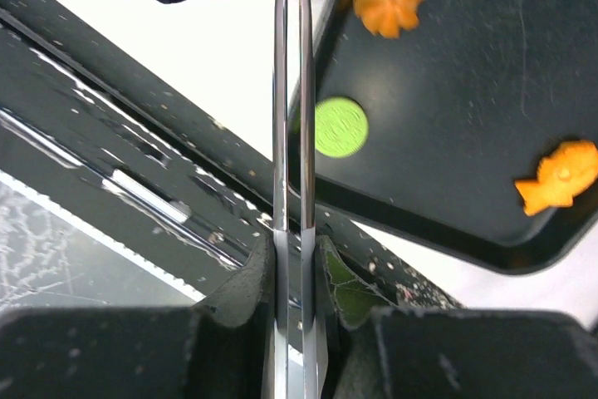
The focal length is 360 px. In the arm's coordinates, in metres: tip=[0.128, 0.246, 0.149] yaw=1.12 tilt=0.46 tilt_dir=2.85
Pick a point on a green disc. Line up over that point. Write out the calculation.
Green disc: at (340, 118)
Going straight down, the gripper lands at: (313, 146)
Offset right in the picture ~ 0.020 m
Offset up in the picture ~ 0.022 m
Picture right, in the arm's axes = (cos(yaw), sin(yaw)) = (cos(1.12), sin(1.12)) = (0.436, 0.900)
Picture up, in the arm's axes = (-sin(yaw), cos(yaw)) = (-0.900, 0.436)
Move = offset right * picture right + offset up * picture up = 0.020 * (0.436, 0.900) + 0.022 * (-0.900, 0.436) = (-0.011, 0.028) m
New position = tip + move = (0.128, 0.246) + (-0.011, 0.028) = (0.117, 0.274) m
Distance to move = sqrt((-0.011)**2 + 0.028**2) = 0.030 m
Lined up before moving (within 0.02 m)? 0.030 >= 0.02, so no
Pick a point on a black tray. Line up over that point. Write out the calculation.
Black tray: at (514, 76)
Going straight down, the gripper lands at: (313, 146)
Offset right in the picture ~ 0.138 m
Offset up in the picture ~ 0.051 m
Picture right, in the arm's axes = (cos(yaw), sin(yaw)) = (cos(1.12), sin(1.12)) = (0.436, 0.900)
Picture up, in the arm's axes = (-sin(yaw), cos(yaw)) = (-0.900, 0.436)
Move = offset right * picture right + offset up * picture up = 0.138 * (0.436, 0.900) + 0.051 * (-0.900, 0.436) = (0.014, 0.146) m
New position = tip + move = (0.128, 0.246) + (0.014, 0.146) = (0.142, 0.392) m
Distance to move = sqrt(0.014**2 + 0.146**2) = 0.147 m
Lined up before moving (within 0.02 m)? 0.147 >= 0.02, so no
